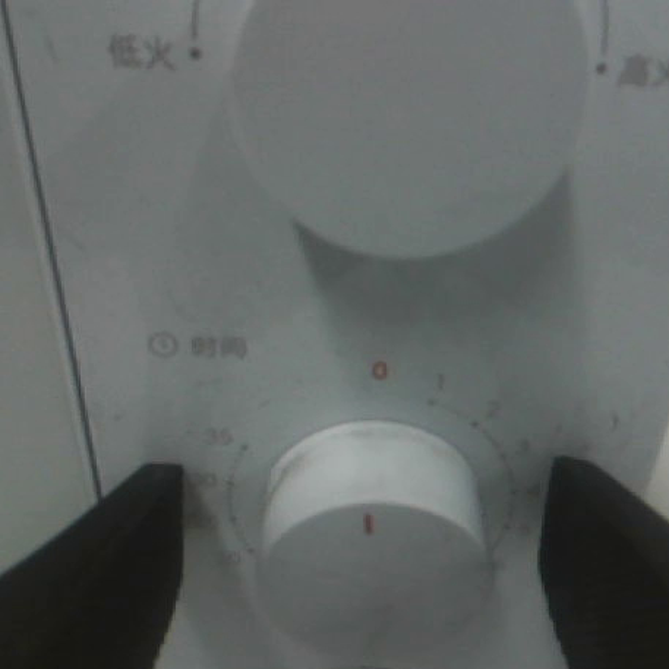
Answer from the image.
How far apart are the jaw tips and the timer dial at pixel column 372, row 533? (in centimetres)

1.5

